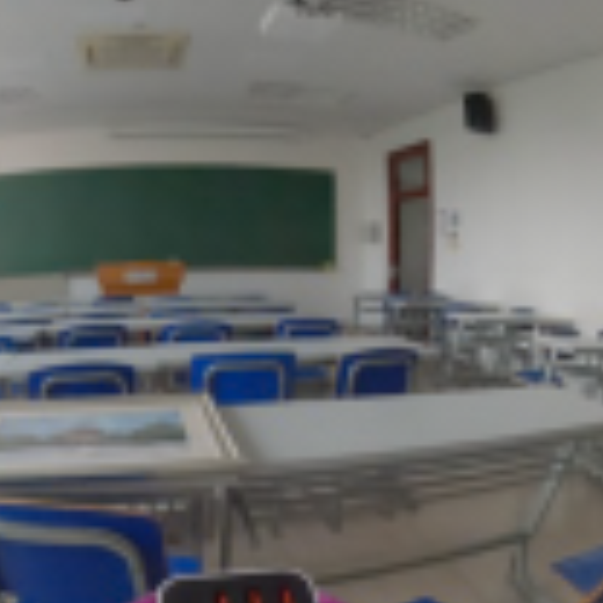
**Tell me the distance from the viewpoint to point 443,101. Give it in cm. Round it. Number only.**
538

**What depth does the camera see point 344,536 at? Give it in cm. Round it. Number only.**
199

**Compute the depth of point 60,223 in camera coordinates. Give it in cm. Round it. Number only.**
620

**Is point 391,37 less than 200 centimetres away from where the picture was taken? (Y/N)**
N

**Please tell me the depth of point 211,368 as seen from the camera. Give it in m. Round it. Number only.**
1.73

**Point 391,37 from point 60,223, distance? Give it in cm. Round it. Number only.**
474

